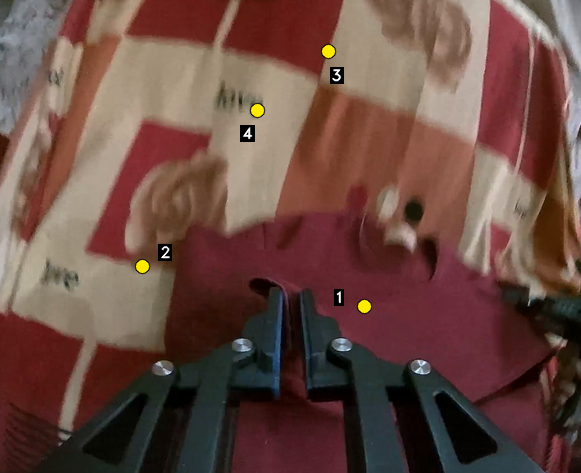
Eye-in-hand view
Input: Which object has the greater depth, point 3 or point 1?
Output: point 3
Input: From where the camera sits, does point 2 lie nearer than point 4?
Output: yes
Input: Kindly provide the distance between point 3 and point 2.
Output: 29.9 centimetres
